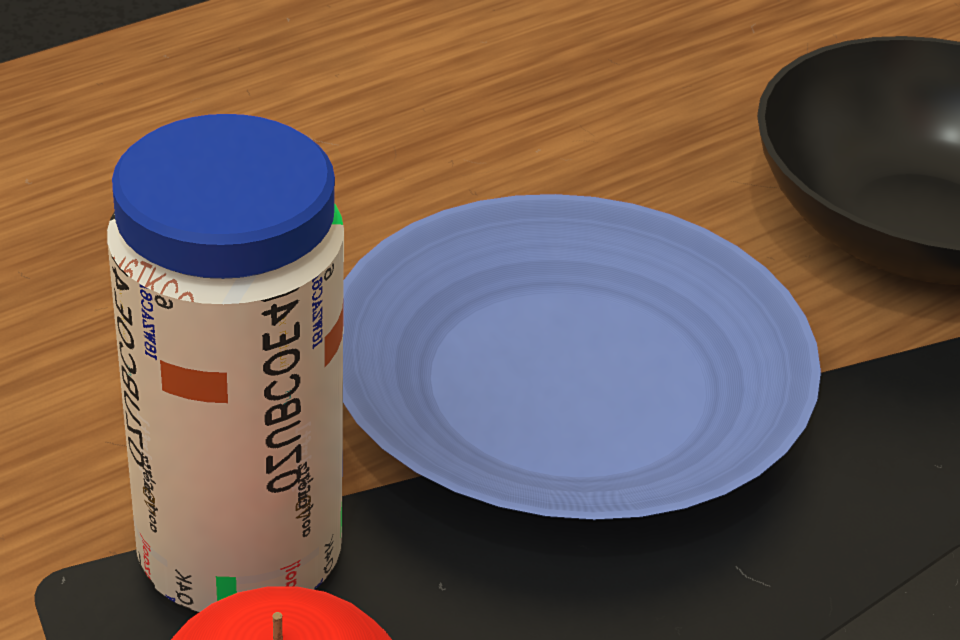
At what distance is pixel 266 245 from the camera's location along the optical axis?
499mm

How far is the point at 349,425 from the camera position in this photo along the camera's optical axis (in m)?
0.663

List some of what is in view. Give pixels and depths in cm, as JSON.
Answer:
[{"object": "jar", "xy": [230, 354], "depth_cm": 51.6}]

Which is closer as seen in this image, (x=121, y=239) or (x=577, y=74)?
(x=121, y=239)

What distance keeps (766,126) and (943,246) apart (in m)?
0.096

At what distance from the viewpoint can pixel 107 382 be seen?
673 mm

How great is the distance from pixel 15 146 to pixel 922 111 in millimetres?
383

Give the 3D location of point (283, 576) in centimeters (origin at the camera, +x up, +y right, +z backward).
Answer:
(-7.9, -6.0, -57.9)

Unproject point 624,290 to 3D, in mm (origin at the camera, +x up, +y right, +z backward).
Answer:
(11, 55, -718)

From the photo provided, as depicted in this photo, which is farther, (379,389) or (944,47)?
(944,47)

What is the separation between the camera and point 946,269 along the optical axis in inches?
27.54

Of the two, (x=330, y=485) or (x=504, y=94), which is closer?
(x=330, y=485)

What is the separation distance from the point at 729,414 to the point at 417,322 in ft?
0.391

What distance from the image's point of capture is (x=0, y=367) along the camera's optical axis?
2.219ft

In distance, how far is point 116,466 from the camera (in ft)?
2.103

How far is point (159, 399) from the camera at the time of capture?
1.748 ft

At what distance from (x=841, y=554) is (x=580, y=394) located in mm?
110

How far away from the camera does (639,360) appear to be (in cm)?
69.1
